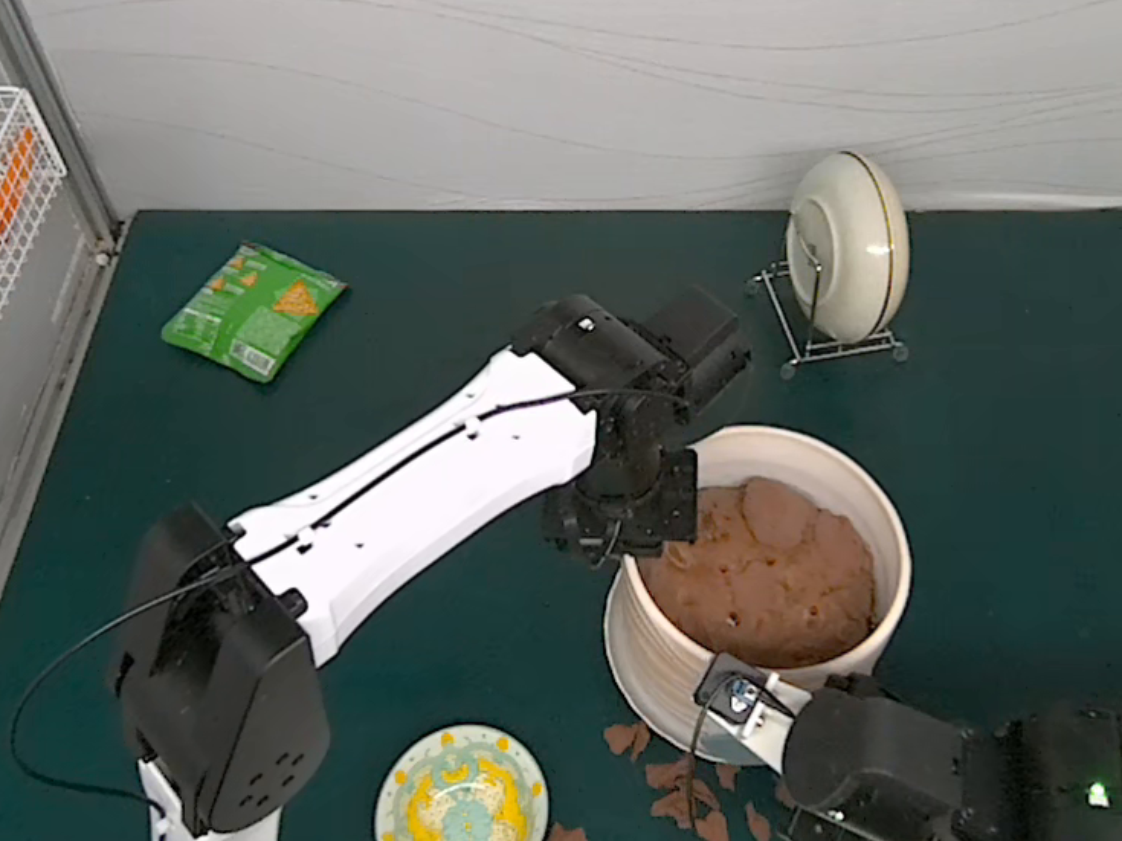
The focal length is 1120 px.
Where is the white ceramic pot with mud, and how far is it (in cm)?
(797, 563), 84.6 cm
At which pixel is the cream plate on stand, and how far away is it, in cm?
(847, 226), 98.9 cm
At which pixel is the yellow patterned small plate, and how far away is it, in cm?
(461, 811), 82.7 cm
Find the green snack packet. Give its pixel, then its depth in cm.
(263, 307), 112.1 cm
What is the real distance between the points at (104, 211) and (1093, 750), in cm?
110.6
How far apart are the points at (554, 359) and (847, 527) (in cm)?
38.9
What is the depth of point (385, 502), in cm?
50.4
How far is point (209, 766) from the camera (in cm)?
47.7
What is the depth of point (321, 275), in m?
1.17
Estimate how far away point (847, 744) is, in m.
0.52
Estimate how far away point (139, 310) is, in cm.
115.4
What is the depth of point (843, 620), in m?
0.82
